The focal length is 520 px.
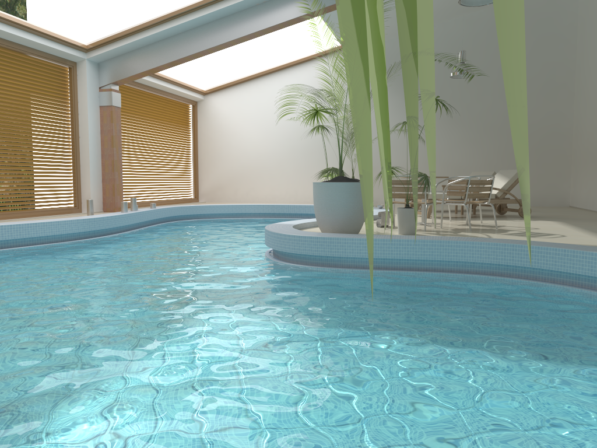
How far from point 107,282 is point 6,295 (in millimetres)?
823

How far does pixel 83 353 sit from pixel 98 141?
28.8 feet

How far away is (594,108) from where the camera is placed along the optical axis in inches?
437

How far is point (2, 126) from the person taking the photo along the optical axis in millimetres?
8879

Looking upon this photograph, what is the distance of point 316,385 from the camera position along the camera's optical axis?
2.34 metres

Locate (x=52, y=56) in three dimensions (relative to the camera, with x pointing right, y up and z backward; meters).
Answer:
(-4.59, 3.13, -9.66)

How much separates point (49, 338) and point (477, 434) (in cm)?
241

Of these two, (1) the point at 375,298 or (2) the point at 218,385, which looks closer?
(2) the point at 218,385

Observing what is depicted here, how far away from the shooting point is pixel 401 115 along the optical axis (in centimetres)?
1393

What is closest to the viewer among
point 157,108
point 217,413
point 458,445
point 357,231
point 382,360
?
point 458,445

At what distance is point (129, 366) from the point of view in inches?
102

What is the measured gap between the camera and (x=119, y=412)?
2.07 meters

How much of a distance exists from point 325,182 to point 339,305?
2.31m

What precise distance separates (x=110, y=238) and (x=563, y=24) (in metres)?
11.7

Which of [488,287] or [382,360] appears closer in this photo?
[382,360]

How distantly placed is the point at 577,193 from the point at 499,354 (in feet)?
36.8

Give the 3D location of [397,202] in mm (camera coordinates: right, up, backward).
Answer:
(1367, 294, -7154)

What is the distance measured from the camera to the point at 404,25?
0.62 feet

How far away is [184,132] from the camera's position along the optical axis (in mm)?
15278

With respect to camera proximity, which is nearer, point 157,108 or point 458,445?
point 458,445

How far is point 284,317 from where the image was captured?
3514 mm

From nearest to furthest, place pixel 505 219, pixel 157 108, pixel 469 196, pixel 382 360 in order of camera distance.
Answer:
1. pixel 382 360
2. pixel 469 196
3. pixel 505 219
4. pixel 157 108

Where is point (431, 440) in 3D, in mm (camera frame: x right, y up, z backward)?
(475, -773, -1851)
